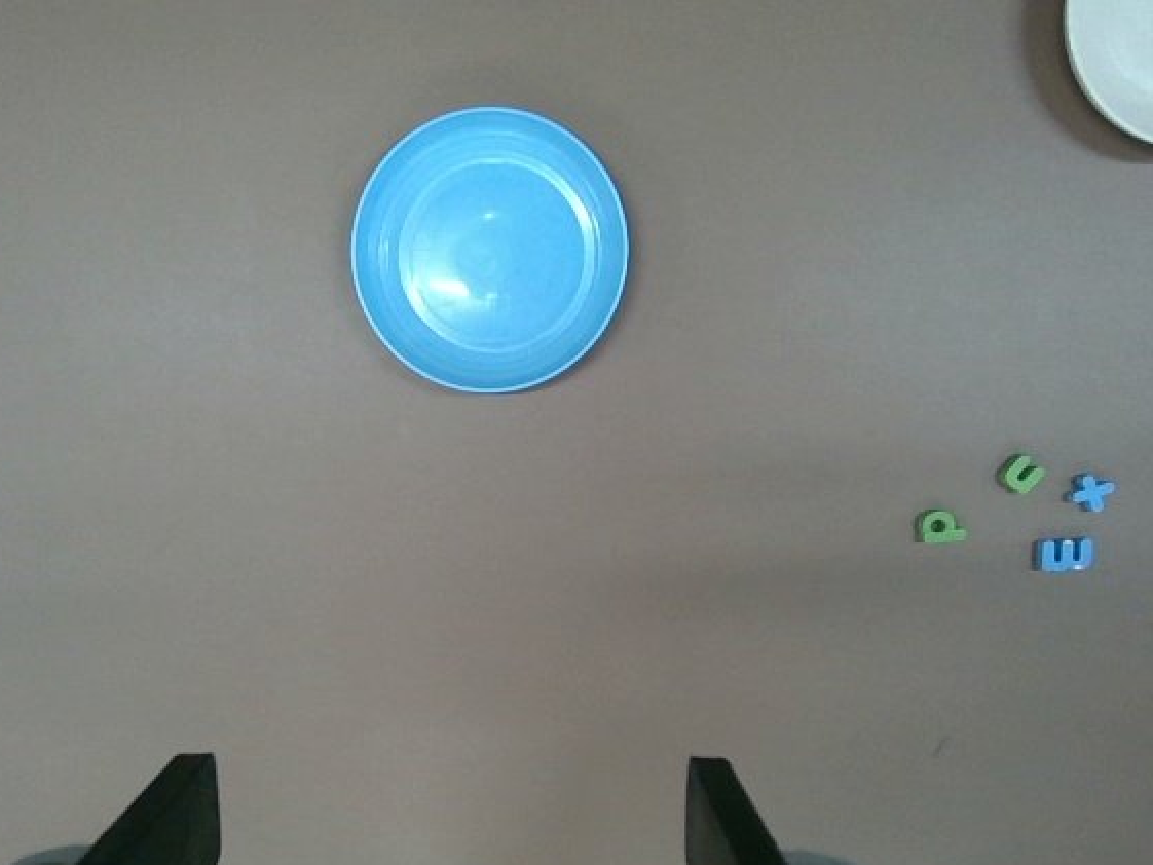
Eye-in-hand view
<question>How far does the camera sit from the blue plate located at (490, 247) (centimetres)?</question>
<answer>It's about 58.7 centimetres away.</answer>
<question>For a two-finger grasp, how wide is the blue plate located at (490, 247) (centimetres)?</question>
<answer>My estimate is 20.1 centimetres.</answer>
